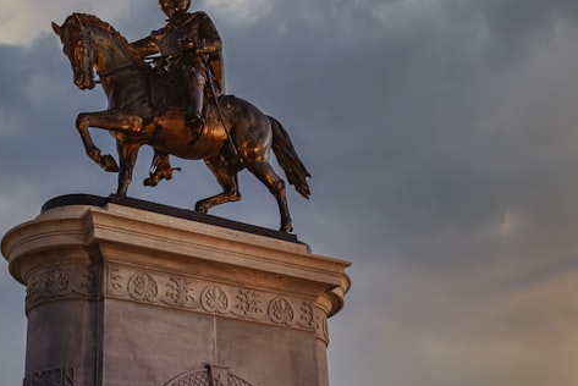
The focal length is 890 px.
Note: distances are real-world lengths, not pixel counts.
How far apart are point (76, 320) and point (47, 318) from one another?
61 centimetres

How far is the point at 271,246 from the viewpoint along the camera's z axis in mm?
18736

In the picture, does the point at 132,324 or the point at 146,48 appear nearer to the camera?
the point at 132,324

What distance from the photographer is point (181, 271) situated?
1743 cm

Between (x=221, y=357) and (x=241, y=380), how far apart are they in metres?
0.60

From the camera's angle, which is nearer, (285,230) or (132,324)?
(132,324)

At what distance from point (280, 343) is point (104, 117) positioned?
5.92 metres

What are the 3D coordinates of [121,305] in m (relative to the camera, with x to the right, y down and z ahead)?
(-3.15, 2.12, 16.44)

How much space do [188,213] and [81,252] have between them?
285 centimetres

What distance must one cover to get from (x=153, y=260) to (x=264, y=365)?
3.15 meters

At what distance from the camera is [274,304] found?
1859cm

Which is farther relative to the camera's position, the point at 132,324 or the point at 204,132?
the point at 204,132

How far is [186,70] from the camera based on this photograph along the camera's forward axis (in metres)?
19.4

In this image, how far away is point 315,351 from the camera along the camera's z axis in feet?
61.4

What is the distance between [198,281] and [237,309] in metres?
1.02

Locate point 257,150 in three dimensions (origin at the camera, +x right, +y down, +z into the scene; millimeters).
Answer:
(-738, -947, 20336)

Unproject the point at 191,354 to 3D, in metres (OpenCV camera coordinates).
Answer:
(-1.88, 3.13, 16.92)

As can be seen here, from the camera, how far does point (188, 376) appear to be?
16660 mm

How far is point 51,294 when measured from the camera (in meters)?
16.3

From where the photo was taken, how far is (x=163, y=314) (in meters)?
16.9

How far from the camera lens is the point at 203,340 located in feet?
56.5
